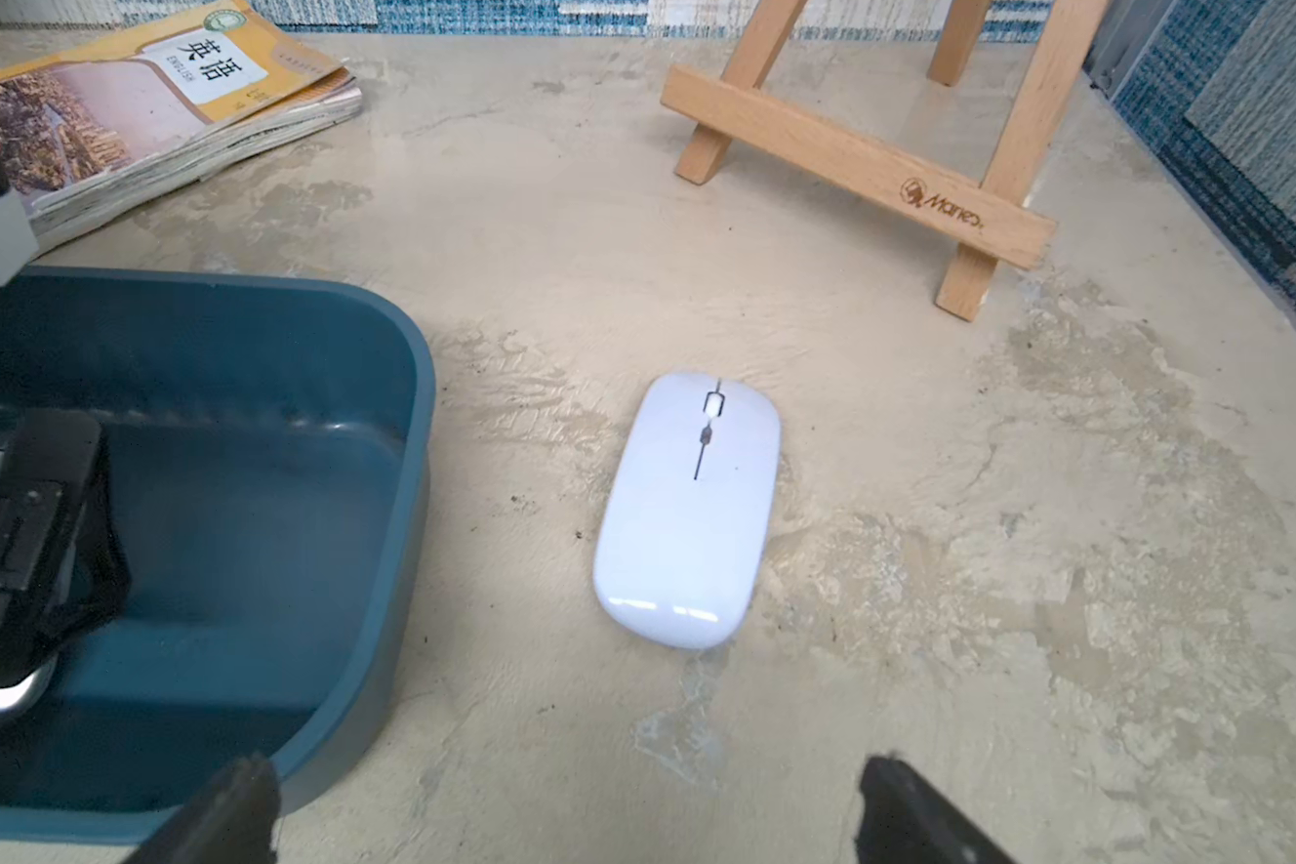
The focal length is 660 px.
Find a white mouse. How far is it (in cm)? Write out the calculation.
Position in the image: (692, 491)
Edges: (655, 640), (723, 379)
Apparent size = √((723 - 655)² + (640 - 379)²) = 270 px
Real size ≈ 10.6 cm
Depth = focal length × real size / apparent size = 660 × 10.6 / 270 = 25.9 cm
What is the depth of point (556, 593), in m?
0.243
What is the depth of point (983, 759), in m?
0.213
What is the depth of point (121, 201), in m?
0.358
